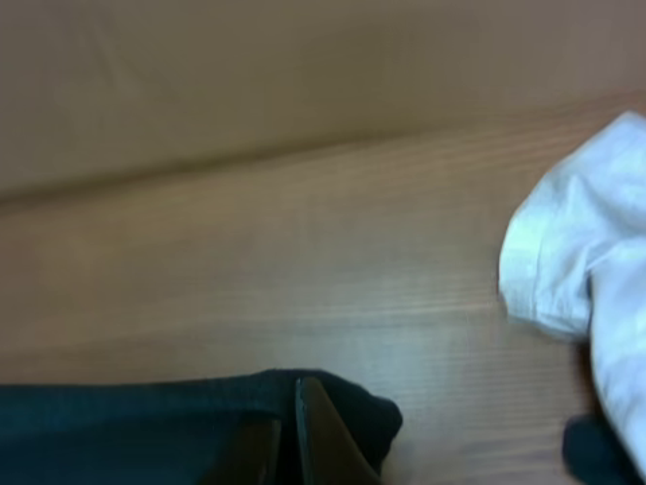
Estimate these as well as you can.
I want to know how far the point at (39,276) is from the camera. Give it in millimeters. About 409 mm.
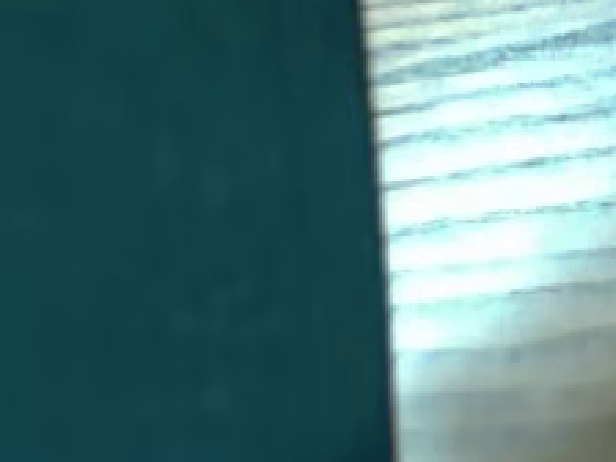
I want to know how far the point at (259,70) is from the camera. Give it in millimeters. About 223 mm.
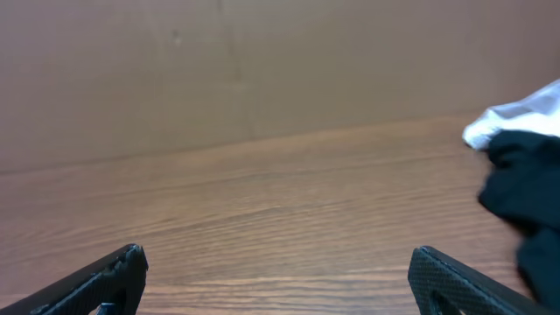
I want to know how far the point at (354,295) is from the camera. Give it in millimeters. About 270 mm.
